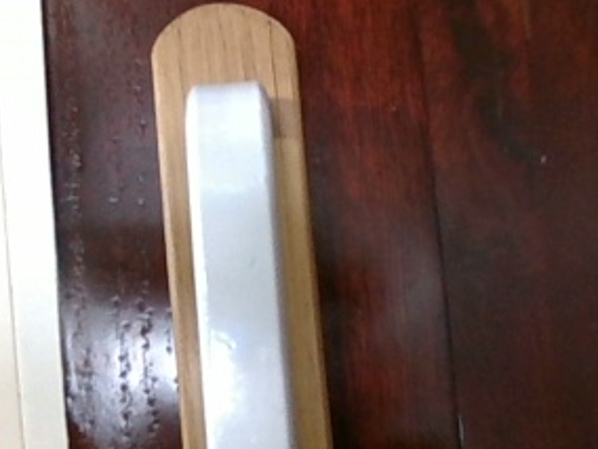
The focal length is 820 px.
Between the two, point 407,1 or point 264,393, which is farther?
point 407,1

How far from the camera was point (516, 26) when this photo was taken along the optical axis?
0.267m

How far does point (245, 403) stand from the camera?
13.8 centimetres

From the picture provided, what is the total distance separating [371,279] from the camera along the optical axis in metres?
0.171

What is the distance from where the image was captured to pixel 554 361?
0.266 m

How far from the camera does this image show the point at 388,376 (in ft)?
0.555

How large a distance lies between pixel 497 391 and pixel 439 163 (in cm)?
7.7

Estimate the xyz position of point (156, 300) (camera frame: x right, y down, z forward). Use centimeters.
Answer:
(-2.9, 1.6, 17.0)

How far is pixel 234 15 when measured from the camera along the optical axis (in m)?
0.169

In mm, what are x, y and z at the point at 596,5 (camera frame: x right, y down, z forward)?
(99, -72, 266)

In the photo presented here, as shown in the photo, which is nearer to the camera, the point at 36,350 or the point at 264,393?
the point at 264,393

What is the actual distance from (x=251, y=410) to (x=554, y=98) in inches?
6.85

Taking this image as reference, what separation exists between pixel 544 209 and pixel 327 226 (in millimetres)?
122

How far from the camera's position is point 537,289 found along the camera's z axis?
0.266 meters

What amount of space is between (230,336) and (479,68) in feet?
0.533

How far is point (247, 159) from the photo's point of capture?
145mm

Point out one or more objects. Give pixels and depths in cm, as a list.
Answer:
- handle (238,340): 14.0 cm
